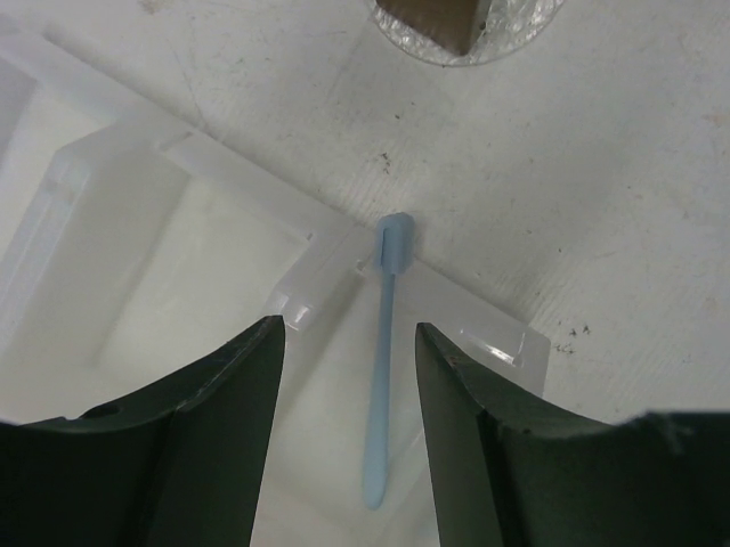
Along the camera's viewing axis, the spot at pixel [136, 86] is 28 cm out.
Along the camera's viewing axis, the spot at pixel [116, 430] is 6 cm out.
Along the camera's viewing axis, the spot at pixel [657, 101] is 24 cm out.
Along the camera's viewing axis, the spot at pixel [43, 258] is 21 cm out.
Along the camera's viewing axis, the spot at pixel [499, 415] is 7 cm out.
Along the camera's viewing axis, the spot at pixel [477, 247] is 26 cm out.
